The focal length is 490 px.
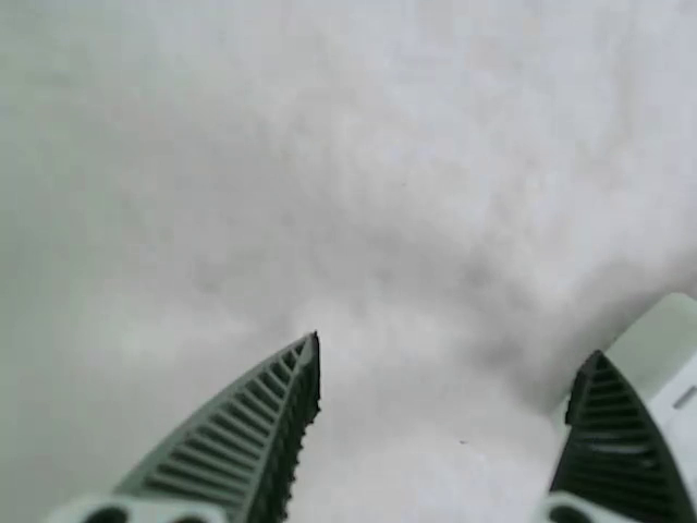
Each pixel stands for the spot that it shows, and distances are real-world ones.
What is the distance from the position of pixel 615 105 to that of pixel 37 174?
13.7cm

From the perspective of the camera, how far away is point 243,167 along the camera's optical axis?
0.119m

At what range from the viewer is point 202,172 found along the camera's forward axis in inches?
4.70

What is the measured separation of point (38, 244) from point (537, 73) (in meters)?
0.128

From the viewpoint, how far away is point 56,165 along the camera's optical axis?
0.120 metres

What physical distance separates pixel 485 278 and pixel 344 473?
0.240 ft

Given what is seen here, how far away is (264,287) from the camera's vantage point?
0.129 meters

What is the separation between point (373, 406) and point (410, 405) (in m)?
0.011

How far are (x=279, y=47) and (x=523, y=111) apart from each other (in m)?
0.057

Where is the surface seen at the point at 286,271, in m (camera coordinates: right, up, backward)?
(-0.016, -0.003, -0.127)

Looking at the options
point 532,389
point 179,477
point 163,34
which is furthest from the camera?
point 532,389

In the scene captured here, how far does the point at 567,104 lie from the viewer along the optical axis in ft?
0.365

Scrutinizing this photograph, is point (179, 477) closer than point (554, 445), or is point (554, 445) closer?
point (179, 477)

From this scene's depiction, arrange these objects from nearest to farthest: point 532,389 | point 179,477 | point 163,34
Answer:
point 179,477 → point 163,34 → point 532,389

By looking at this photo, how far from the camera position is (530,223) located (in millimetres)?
121

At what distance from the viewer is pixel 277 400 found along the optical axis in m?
0.098

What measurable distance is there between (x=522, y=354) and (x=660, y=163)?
5.7 centimetres

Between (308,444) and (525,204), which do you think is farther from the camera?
(308,444)

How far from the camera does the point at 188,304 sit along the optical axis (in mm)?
131

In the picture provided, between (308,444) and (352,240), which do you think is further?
(308,444)

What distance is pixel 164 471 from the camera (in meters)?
0.080

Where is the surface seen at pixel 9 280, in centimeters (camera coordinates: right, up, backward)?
(-9.0, -0.5, -13.1)

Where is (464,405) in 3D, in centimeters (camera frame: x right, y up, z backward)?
(3.3, -4.1, -14.0)
